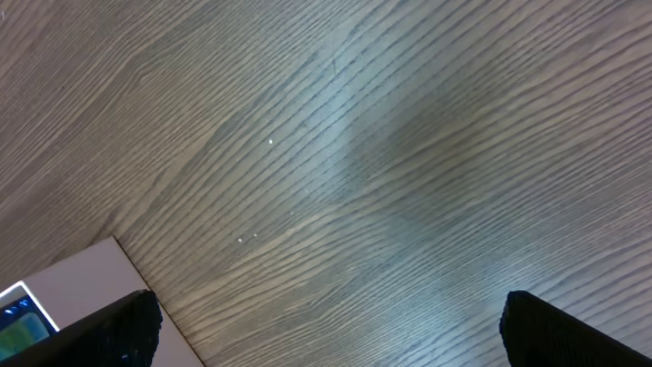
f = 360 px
### Report the point-to-point distance between the container near column 63, row 297 and pixel column 38, row 230. (in mm)
146

### Could you estimate how far the container near column 63, row 297 is from the camera in mm?
310

### what is distance of pixel column 573, row 131 to the camera
(in mm)
293

### From the camera's point of view, is pixel column 38, row 230 or pixel column 542, row 128 farther away?
pixel column 38, row 230

